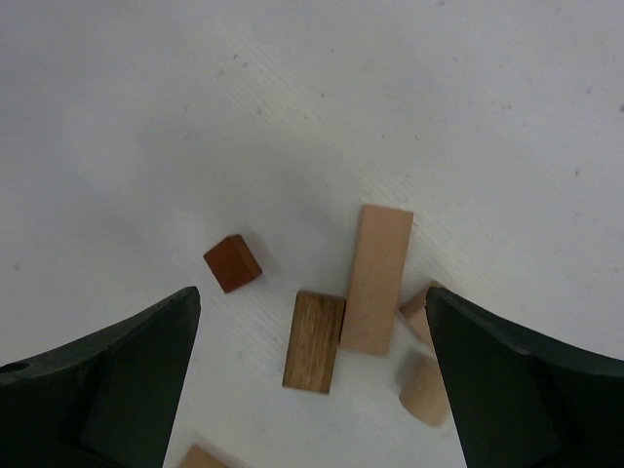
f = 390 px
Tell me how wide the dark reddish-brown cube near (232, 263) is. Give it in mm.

Approx. 29 millimeters.

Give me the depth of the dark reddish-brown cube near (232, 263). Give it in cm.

Approx. 23.0 centimeters.

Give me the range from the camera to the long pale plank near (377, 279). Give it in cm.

Approx. 22.8 centimeters.

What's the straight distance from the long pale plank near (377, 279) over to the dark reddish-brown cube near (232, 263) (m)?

Approx. 0.087 meters.

